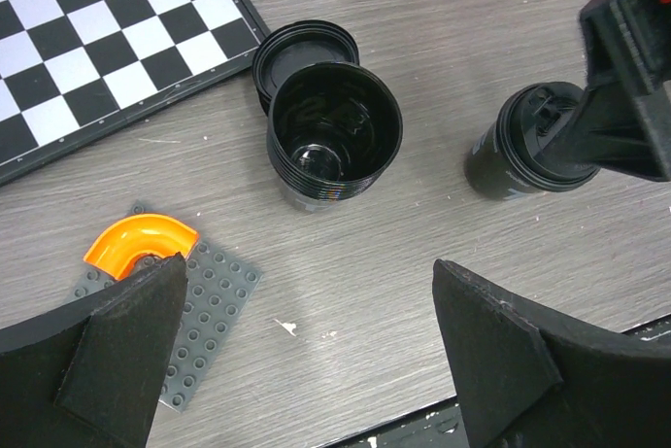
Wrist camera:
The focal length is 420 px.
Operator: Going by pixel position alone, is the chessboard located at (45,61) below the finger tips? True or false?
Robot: False
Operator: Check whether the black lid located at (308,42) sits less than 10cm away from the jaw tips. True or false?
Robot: False
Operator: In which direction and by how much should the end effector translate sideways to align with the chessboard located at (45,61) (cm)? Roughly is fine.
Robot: 24 to the left
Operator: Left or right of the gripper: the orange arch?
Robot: left
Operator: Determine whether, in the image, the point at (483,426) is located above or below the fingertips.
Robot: Below
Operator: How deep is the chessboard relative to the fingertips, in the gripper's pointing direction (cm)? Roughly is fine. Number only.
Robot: 26
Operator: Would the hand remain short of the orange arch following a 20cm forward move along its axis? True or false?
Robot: False
